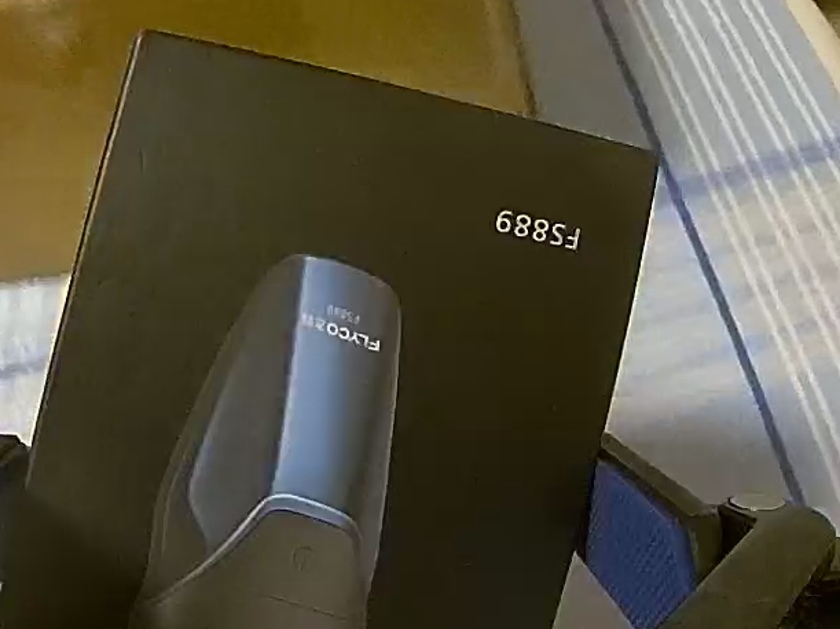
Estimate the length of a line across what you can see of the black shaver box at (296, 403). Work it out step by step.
Physical span ≈ 6.5 cm
Edge pixels: (55, 346), (590, 474)
Span in pixels = √((590 - 55)² + (474 - 346)²) = 550 px
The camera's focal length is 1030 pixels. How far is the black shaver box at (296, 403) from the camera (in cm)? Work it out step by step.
Depth = focal length · physical span / span in pixels = 1030 · 6.5 / 550 = 12.2 cm
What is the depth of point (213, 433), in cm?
11.1
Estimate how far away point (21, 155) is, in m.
0.321
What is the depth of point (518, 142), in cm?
11.9
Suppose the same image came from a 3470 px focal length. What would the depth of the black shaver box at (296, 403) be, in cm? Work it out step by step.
Depth = focal length · physical span / span in pixels = 3470 · 6.5 / 550 = 41.0 cm
